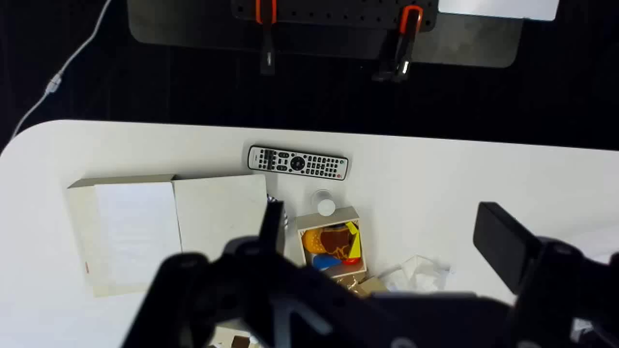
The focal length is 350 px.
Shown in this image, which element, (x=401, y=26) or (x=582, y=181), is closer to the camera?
(x=401, y=26)

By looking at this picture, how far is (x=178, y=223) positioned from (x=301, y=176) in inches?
10.32

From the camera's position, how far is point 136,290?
0.735 metres

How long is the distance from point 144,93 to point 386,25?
3.611ft

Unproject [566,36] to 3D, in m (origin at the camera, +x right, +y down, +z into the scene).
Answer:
(1.106, -0.607, 1.548)

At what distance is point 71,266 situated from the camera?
74.3 centimetres

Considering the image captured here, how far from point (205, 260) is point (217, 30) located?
0.610 m

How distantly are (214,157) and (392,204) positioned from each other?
1.308ft

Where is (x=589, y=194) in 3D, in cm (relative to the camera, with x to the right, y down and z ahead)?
(66.8, 4.6, 85.8)

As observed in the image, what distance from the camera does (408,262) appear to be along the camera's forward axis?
85.2cm

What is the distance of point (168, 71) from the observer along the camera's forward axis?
139.5 centimetres

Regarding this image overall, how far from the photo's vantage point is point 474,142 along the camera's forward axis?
0.775 metres

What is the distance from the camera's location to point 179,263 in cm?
10.5

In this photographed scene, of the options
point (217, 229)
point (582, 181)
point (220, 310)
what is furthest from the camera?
point (582, 181)

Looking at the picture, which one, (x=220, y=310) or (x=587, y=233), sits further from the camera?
(x=587, y=233)

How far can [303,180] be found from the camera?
75.0 cm

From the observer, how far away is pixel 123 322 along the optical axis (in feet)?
2.631
